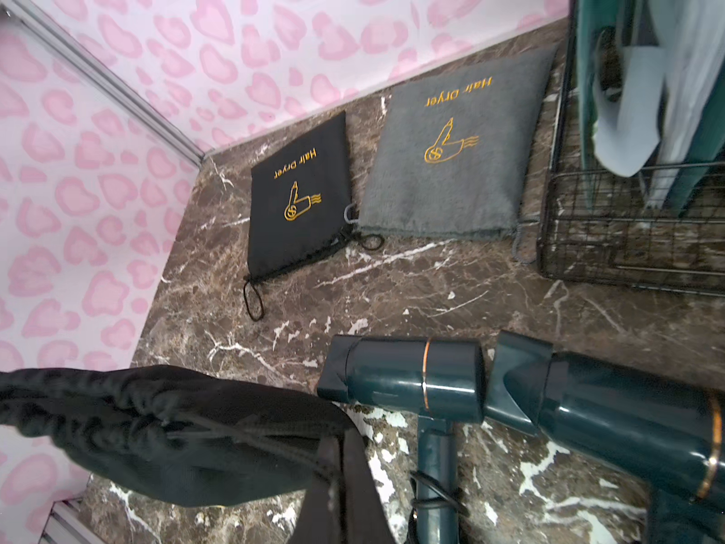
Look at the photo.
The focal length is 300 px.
true distance the spot at pixel column 194, row 251 to the spot at pixel column 441, row 520 = 578 mm
viewer distance to the spot at pixel column 457, row 31 = 473 mm
distant one of the spot at pixel column 91, row 121, the spot at pixel column 1, row 136 = the spot at pixel column 91, row 121
the spot at pixel column 441, row 520 distance from lens = 242 mm
